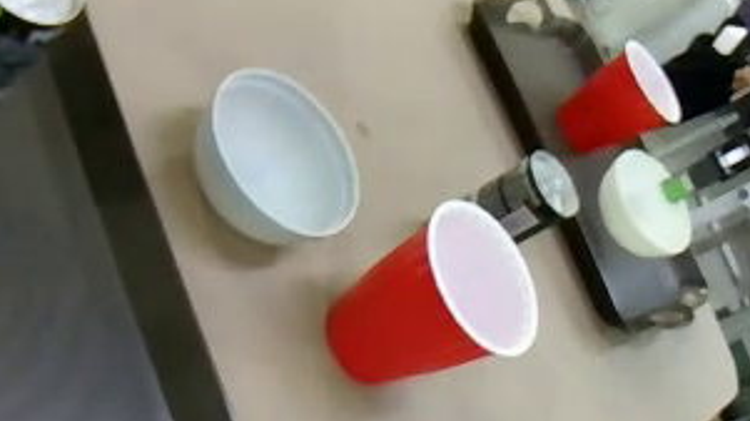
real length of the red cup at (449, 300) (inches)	4.9
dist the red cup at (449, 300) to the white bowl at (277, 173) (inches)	5.7
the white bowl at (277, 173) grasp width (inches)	4.3
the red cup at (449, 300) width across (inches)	3.1
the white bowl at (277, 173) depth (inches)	22.6
